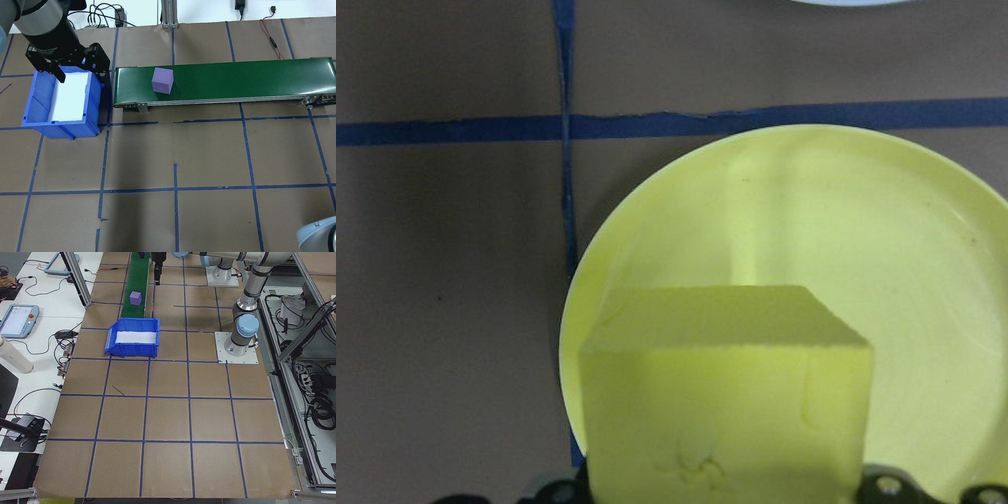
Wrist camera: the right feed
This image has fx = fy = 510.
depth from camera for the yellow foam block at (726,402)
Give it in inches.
4.2 inches
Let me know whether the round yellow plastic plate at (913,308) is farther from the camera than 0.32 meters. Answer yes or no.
no
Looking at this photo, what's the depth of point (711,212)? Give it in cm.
21.0 centimeters
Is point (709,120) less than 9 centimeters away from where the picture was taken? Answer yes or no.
no
